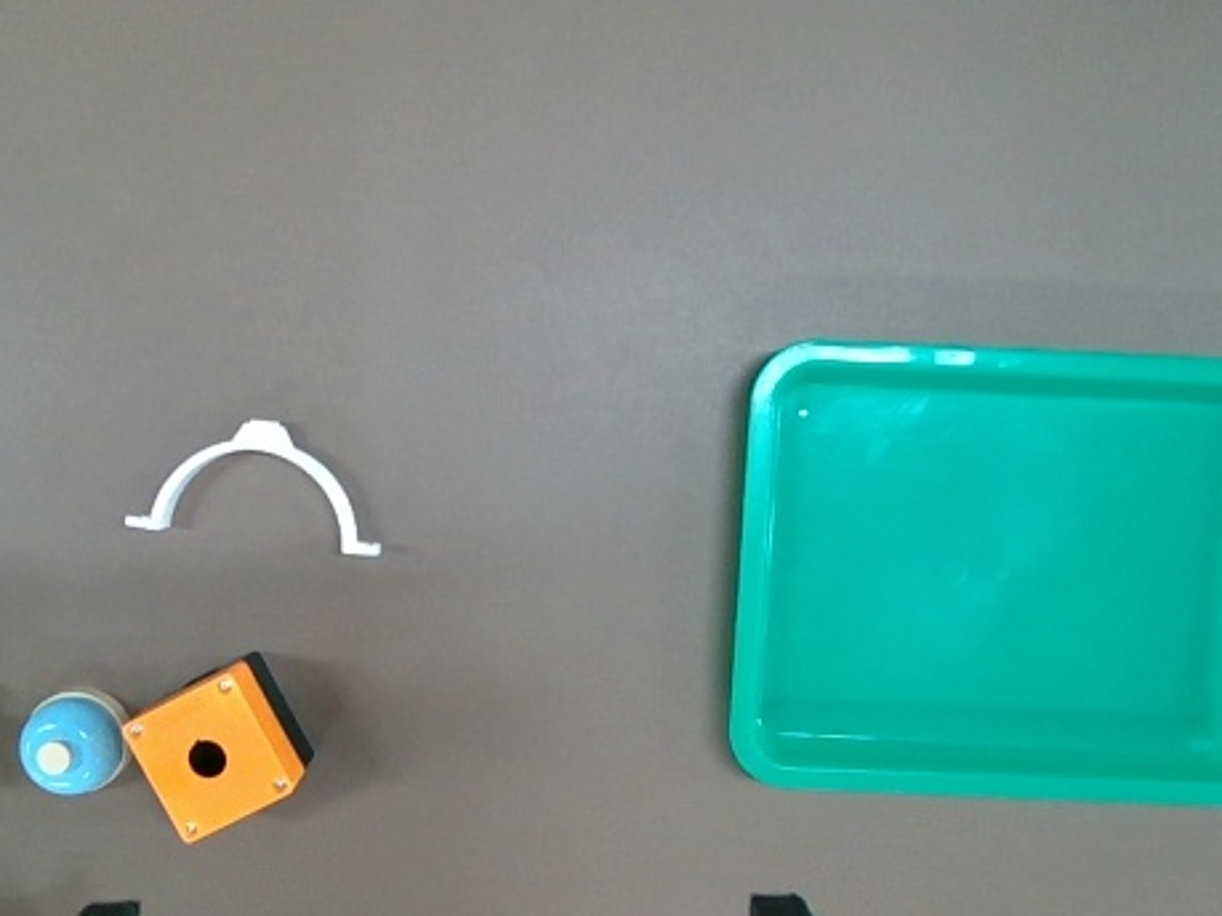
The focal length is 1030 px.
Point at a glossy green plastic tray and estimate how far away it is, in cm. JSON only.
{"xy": [1026, 565], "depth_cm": 62.0}
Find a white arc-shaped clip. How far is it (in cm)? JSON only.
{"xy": [256, 438], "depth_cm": 60.7}
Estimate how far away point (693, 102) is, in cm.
59.4
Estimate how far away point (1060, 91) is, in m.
0.590
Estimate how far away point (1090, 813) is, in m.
0.636
